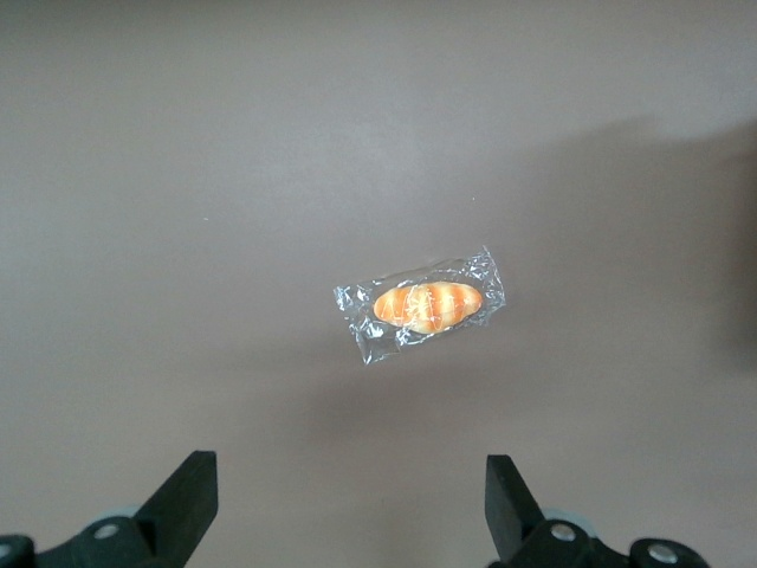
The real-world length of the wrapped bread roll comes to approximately 13 cm.
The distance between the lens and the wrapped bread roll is 56 cm.
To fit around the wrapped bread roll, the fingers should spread 6 cm.
